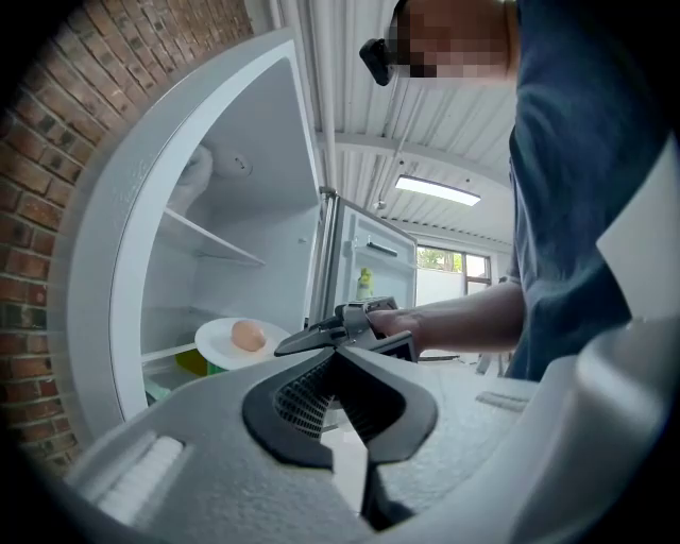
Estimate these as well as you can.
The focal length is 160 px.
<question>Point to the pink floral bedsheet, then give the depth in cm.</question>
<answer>This photo doesn't show any pink floral bedsheet.</answer>
